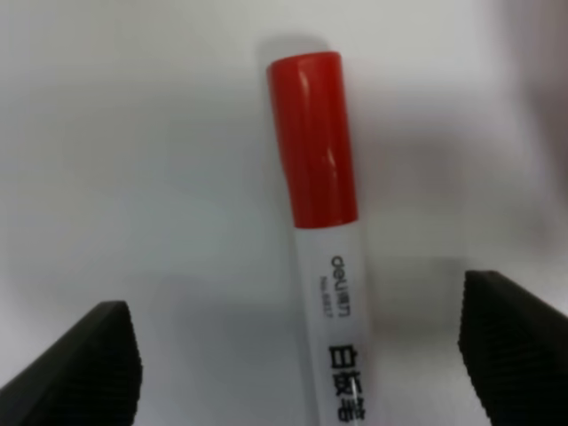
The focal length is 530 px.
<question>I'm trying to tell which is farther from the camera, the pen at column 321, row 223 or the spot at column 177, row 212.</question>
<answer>the spot at column 177, row 212</answer>
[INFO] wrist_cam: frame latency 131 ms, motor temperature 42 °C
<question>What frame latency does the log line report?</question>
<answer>The log line reports a frame latency of 131 ms.</answer>
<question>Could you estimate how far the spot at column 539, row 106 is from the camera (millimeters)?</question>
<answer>115 millimetres</answer>
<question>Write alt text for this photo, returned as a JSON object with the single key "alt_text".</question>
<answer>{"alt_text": "A white marker with a red cap on a pale surface, between two dark gripper fingers."}</answer>
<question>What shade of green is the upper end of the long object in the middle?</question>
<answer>The upper end isn't green; it is red.</answer>
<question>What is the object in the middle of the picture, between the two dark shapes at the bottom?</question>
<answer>A Deli whiteboard marker</answer>
